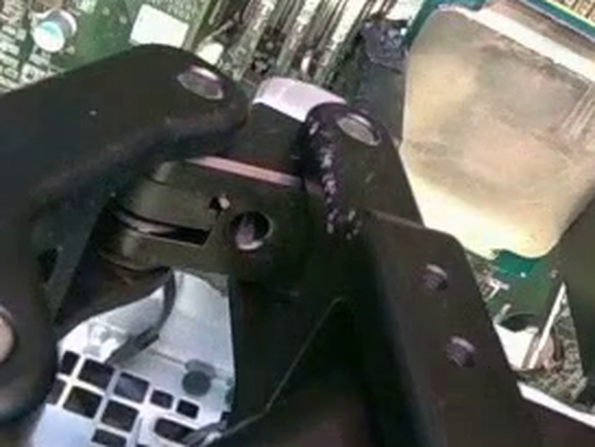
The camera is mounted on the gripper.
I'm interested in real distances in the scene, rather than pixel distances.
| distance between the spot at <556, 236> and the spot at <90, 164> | 9.4 cm |
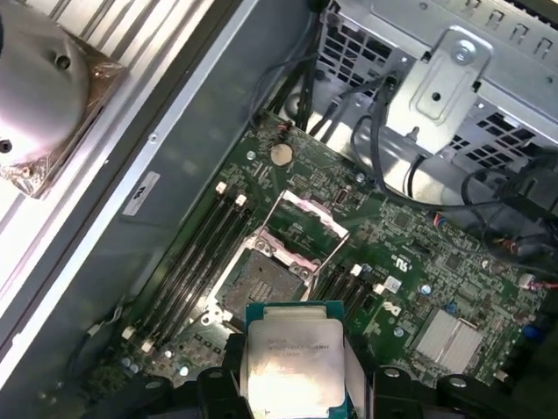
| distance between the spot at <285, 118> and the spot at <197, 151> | 12.5 cm |
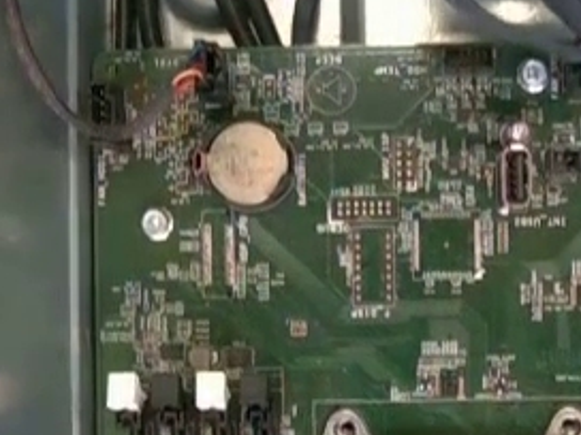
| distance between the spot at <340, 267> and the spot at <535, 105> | 6.3 cm |
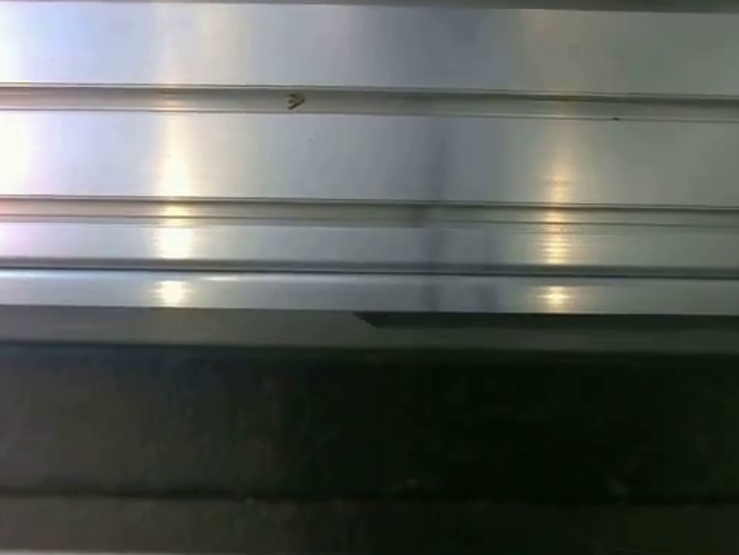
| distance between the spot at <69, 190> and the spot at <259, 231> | 7.0 cm |
